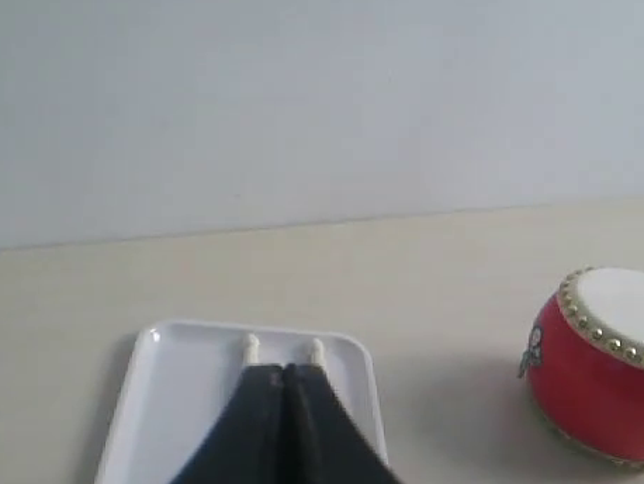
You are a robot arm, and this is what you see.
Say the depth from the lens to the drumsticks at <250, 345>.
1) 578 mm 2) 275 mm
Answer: 1)
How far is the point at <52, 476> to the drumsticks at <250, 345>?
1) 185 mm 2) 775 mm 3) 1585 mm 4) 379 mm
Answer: 1)
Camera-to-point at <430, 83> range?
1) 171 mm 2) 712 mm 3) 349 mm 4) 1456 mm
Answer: 2)
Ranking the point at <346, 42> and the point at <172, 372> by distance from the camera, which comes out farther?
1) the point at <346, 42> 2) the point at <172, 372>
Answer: 1)
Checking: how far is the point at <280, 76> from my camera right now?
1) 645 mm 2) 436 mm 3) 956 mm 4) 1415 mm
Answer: 1)
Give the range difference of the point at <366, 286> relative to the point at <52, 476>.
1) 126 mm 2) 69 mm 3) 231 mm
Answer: 3)
